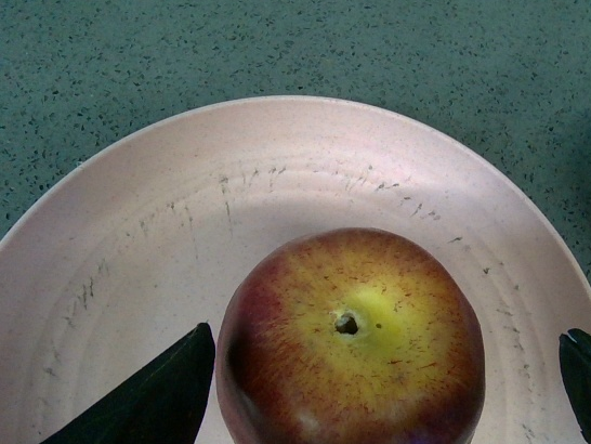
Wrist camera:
Query: how much up/down does the arm need to go, in the tool frame, to face the apple at x=352, y=407 straight on
Tell me briefly.
Result: Offset is 0.005 metres down.
Query: Estimate how far the plate at x=141, y=234 sits to the left or right of the gripper tips. Tell me briefly.
Result: 0.092 metres left.
Query: How far forward along the tool axis does the plate at x=141, y=234 sit relative to the gripper's fingertips? Tell me briefly.
Result: Estimated 0.077 metres.
